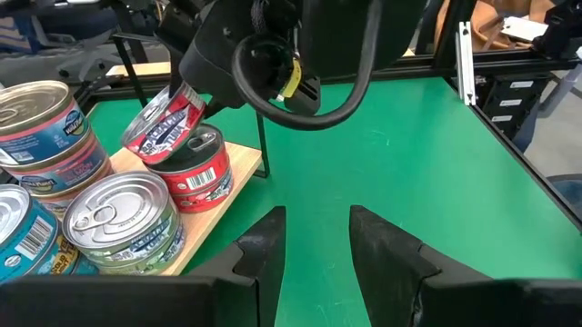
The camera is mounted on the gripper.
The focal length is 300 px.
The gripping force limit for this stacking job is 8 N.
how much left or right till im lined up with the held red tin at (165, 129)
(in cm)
Left: 12.3 centimetres.
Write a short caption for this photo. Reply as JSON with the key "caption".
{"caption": "Stacked tins beside a green work surface, with robot equipment overhead"}
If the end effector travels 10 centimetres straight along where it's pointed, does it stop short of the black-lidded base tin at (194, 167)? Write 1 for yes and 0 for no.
1
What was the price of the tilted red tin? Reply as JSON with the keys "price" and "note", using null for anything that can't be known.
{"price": null, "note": "I can't tell the price of the tin from the photo."}
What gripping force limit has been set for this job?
The gripping force limit is 8 N.
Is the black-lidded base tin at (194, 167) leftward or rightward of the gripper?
Left.
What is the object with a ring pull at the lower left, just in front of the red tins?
It is a metal tin with a silver pull-tab lid.
